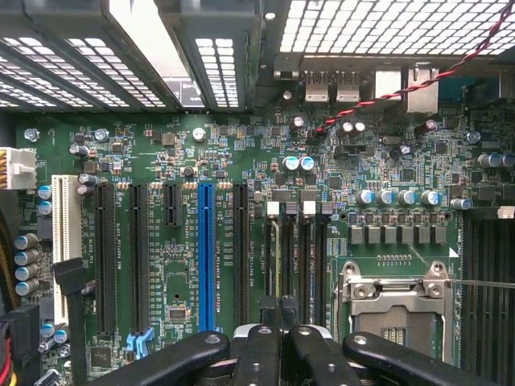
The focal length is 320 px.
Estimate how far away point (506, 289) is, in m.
0.200
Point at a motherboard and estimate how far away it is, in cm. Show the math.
Position in the image: (194, 216)
Edges: (25, 250), (463, 230)
Apparent span = √((463 - 25)² + (250 - 230)²) = 438 px
True span ≈ 27.2 cm
Distance from the camera = focal length × true span / apparent span = 320 × 27.2 / 438 = 19.9 cm
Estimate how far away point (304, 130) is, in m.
0.195
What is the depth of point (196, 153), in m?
0.194
